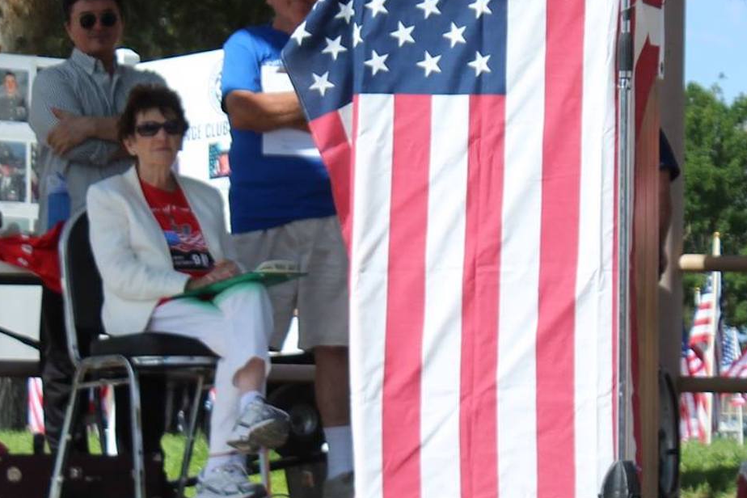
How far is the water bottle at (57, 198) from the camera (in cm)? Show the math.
Edge pixels: (58, 172), (51, 228)
True size ≈ 20.1 cm
Apparent size = √((58 − 51)² + (228 − 172)²) = 56 px
Focal length ≈ 3830 px
Depth = focal length × true size ÷ apparent size = 3830 × 20.1 ÷ 56 = 1374.7 cm
